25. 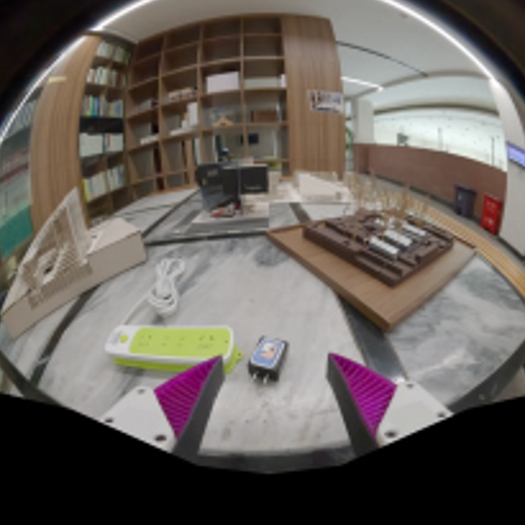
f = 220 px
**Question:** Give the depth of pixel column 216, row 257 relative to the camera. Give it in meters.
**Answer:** 0.543 metres

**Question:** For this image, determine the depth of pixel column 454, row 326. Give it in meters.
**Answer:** 0.264 metres

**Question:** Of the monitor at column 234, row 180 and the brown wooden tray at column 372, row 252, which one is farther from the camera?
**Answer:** the monitor

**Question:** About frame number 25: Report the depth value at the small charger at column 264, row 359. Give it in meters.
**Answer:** 0.243 metres

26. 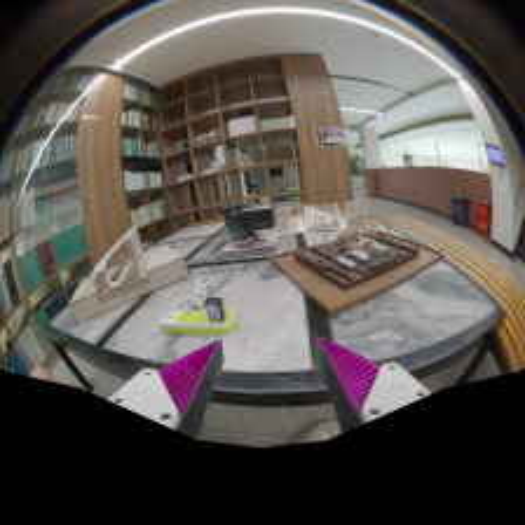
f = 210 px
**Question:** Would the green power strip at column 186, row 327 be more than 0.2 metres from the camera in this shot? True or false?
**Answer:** true

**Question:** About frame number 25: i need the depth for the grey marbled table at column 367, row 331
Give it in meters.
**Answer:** 0.297 metres

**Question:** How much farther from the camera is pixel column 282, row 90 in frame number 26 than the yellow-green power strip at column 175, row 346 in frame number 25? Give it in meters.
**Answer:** 2.210 metres

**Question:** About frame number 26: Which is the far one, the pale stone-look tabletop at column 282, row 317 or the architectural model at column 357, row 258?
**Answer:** the architectural model

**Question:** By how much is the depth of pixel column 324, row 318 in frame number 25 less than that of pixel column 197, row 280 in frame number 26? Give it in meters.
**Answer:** 0.353 metres

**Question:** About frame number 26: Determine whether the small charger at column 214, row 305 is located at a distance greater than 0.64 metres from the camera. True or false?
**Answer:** false

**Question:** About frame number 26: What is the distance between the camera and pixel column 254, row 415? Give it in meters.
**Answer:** 0.620 metres

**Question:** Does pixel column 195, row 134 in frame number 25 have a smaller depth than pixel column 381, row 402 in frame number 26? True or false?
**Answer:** false

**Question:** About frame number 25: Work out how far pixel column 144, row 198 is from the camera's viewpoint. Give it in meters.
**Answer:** 1.567 metres

